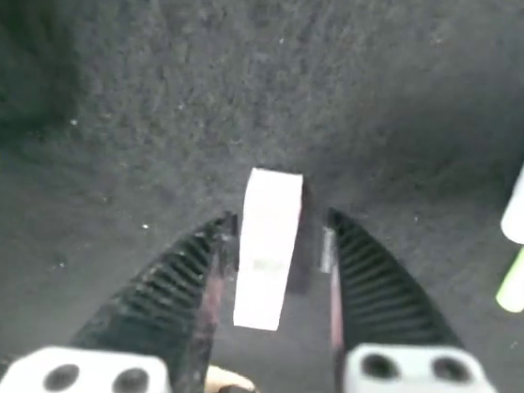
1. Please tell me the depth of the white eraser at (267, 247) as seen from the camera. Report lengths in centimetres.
About 12.2 centimetres.
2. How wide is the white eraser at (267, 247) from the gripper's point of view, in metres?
About 0.016 metres.
